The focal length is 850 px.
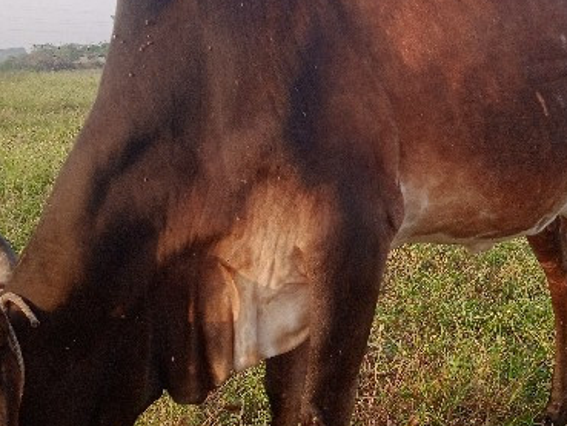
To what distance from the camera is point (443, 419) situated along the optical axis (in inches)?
144

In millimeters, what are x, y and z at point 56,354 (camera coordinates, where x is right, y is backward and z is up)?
(-678, -2641, -422)

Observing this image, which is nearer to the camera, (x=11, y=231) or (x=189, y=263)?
(x=189, y=263)

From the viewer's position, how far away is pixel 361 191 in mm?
2693

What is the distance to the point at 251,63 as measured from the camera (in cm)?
272

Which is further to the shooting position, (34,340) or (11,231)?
(11,231)

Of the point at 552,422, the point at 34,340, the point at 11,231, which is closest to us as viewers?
the point at 34,340

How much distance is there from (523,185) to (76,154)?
5.39ft

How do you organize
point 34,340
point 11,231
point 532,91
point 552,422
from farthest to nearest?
point 11,231
point 552,422
point 532,91
point 34,340

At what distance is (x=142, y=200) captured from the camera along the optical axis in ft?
8.81

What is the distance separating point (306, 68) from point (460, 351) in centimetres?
196

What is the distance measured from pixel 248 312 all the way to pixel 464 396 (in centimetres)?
149

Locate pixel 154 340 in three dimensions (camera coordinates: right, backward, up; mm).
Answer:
(-411, -2800, -408)

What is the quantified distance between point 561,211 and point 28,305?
226 cm

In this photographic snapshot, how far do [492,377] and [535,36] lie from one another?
1.66m

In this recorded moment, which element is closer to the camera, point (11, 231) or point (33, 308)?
point (33, 308)

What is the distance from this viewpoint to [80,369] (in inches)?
106

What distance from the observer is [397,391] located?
151 inches

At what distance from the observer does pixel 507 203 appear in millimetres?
3201

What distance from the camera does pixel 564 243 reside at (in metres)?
4.04

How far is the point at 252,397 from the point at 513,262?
2.24 metres

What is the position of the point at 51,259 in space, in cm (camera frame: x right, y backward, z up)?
(-70, -267, -14)

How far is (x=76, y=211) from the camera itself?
268 centimetres
